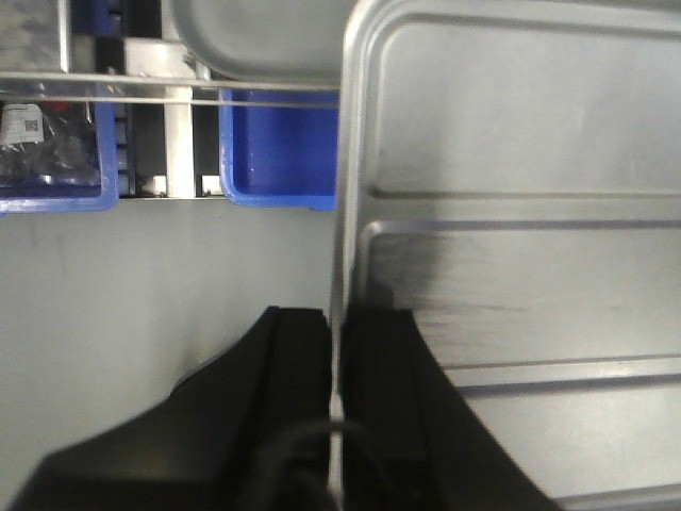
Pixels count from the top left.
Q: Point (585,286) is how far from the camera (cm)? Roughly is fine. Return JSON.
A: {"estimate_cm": 14}
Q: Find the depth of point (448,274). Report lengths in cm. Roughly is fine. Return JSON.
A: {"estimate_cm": 13}
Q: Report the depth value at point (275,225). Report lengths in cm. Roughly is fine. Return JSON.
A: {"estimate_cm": 105}
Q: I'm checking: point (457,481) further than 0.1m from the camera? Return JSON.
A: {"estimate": false}
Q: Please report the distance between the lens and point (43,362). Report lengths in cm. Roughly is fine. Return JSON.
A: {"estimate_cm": 96}
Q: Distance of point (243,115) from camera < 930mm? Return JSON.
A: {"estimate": true}
